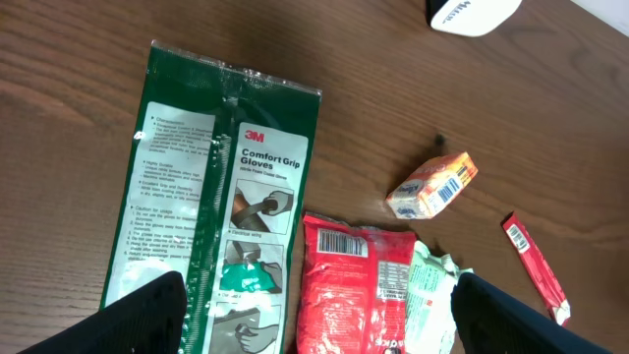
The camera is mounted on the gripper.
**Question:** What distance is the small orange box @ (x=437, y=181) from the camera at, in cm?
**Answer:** 28.0cm.

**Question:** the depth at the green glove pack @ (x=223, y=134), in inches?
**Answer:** 10.0in.

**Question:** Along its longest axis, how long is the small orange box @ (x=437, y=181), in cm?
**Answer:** 8.7cm.

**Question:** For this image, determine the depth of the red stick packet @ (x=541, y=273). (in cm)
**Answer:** 37.8cm.

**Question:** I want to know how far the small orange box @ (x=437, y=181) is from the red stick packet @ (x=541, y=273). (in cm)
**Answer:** 22.0cm.

